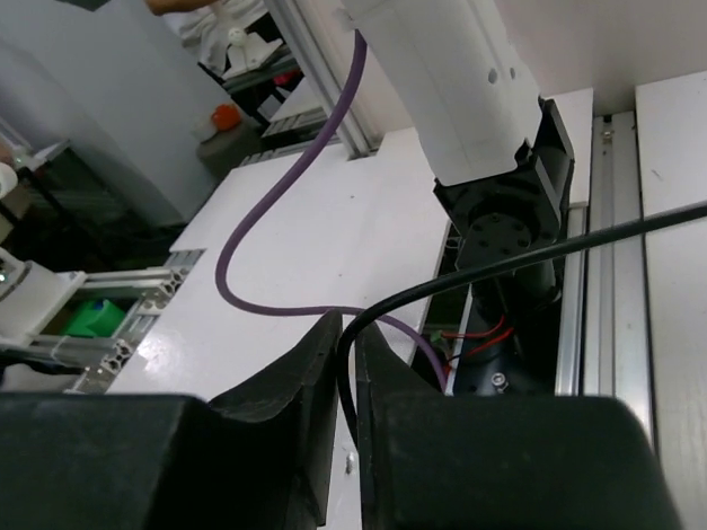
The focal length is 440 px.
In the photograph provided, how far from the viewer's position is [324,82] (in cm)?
57.5

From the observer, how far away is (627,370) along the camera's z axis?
0.284 meters

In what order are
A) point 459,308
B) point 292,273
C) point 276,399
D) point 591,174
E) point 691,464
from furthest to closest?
point 292,273 → point 591,174 → point 459,308 → point 691,464 → point 276,399

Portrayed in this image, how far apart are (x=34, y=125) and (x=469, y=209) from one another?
2.636 m

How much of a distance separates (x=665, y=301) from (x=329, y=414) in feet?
0.964

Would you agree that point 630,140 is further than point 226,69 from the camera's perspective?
No

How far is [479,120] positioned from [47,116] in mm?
2502

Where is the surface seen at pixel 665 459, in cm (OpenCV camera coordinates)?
(17.5, 10.9, 24.1)

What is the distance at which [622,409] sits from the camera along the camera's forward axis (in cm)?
3.3

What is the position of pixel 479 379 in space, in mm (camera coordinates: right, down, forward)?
(92, 83, 320)

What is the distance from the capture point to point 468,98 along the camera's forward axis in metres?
0.218

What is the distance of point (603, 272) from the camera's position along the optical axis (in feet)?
1.142

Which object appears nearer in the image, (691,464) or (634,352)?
(691,464)

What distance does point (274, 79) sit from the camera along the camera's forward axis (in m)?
1.262

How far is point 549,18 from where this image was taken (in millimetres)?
453

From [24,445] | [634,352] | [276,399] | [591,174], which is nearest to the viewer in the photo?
[24,445]

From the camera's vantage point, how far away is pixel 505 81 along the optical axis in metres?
0.222

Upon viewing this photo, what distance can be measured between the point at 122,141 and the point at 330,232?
78.26 inches

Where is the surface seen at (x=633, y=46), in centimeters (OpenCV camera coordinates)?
(28.9, -22.6, 44.4)

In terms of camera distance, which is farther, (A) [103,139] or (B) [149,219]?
(B) [149,219]

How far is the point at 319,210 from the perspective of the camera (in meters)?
0.589

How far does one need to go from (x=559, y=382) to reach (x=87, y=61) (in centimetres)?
234.7

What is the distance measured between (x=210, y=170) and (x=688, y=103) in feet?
7.659
